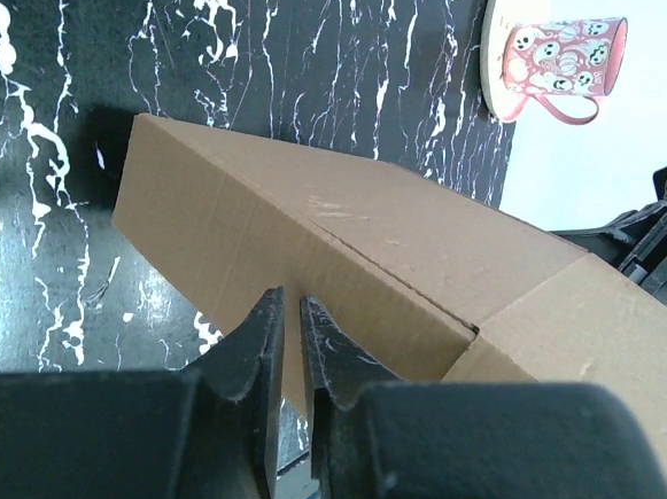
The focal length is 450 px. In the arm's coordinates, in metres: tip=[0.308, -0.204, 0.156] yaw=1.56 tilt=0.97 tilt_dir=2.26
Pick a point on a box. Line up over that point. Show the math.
Box: at (449, 287)
Spot straight below the gripper: (142, 236)
Offset right in the image ≈ 0.028 m
Offset up in the image ≈ 0.007 m (measured parallel to the ground, though from here the point appears below the landing spot)
Image right, in the arm's axes = (cos(yaw), sin(yaw)) = (cos(1.56), sin(1.56)) = (0.011, 1.000)
Image up, in the arm's axes = (-sin(yaw), cos(yaw)) = (-1.000, 0.011)
Move = offset right × image right + offset up × image up = 0.028 × (0.011, 1.000) + 0.007 × (-1.000, 0.011) = (-0.007, 0.028) m
Goal = tip + move = (0.308, -0.204) + (-0.007, 0.028) = (0.301, -0.176) m
Length of the move = √((-0.007)² + 0.028²) = 0.029 m
Lined up before moving (within 0.02 m)? 0.029 ≥ 0.02, so no
